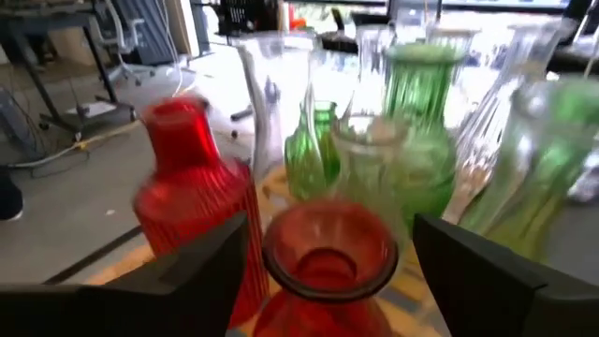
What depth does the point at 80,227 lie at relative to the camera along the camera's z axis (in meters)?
1.70

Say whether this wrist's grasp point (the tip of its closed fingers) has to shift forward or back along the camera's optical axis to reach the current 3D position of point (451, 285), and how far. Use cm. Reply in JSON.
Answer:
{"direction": "back", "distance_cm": 2.7}

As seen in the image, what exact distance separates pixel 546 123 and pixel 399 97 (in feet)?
0.24

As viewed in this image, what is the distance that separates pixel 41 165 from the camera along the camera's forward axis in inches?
88.06

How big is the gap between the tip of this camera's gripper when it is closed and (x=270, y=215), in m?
0.15

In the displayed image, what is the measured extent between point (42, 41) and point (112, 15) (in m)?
1.06

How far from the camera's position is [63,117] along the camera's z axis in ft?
8.95

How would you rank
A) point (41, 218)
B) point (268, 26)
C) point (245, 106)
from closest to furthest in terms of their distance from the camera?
point (41, 218) → point (268, 26) → point (245, 106)

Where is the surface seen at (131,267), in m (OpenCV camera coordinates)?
(-0.123, 0.069, 0.216)

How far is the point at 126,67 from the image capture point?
149.44 inches

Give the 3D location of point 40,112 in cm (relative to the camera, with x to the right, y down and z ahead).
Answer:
(-242.0, -54.6, 277.1)

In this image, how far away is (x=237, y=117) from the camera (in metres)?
2.86

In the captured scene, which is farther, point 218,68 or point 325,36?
point 218,68

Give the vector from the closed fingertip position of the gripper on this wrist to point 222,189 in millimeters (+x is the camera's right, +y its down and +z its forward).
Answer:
(-47, -11, 31)

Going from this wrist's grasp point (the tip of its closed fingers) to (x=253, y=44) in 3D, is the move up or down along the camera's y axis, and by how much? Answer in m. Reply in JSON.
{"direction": "up", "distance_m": 0.090}

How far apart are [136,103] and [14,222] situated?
1804mm

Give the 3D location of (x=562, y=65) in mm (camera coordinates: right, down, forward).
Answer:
(693, -281, 797)

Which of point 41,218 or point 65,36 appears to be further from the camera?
point 65,36

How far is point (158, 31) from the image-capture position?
3998 mm

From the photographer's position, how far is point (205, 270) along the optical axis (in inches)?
2.69

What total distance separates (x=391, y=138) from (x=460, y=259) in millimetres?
79

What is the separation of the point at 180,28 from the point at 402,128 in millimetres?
4819

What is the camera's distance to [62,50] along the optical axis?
3630mm

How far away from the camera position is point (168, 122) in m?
0.12

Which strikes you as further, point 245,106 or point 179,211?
point 245,106

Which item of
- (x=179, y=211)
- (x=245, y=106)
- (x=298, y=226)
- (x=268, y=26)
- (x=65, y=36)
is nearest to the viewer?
(x=298, y=226)

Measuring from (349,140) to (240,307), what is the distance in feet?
0.36
